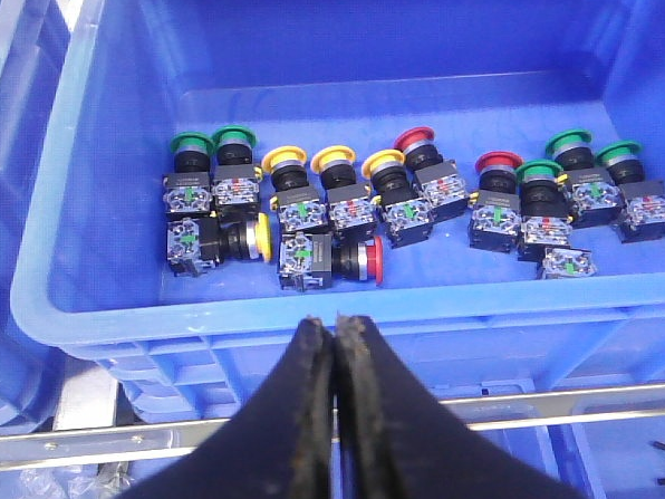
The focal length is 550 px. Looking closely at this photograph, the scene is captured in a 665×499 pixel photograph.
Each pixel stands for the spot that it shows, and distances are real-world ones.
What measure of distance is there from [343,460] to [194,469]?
51 mm

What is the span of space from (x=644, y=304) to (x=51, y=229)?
0.889ft

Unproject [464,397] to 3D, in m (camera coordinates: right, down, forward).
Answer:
(0.085, 0.096, 0.359)

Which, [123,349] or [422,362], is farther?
[422,362]

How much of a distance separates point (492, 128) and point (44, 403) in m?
0.416

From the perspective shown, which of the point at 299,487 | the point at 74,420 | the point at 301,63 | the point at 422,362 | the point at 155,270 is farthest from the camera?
the point at 301,63

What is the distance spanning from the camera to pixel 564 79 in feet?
1.729

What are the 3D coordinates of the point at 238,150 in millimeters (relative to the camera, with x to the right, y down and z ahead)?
(-77, -81, 446)

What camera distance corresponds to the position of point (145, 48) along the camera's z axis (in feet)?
1.382

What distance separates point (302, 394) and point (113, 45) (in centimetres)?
33.5

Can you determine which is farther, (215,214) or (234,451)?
(215,214)

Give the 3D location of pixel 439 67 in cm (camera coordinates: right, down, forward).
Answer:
(10.2, -17.4, 51.8)

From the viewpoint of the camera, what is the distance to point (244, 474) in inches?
2.51

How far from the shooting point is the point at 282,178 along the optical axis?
1.429 ft

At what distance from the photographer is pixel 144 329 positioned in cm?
23.3

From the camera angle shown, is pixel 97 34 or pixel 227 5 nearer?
pixel 97 34

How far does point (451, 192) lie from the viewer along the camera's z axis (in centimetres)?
43.0

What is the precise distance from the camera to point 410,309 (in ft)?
0.782

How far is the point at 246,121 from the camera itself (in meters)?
0.501

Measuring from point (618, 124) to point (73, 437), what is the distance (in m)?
0.493

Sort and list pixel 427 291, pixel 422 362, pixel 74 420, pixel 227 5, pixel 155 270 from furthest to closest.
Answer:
pixel 227 5 > pixel 155 270 > pixel 74 420 > pixel 422 362 > pixel 427 291

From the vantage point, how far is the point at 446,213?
1.439 feet

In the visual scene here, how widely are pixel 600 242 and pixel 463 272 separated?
113 mm
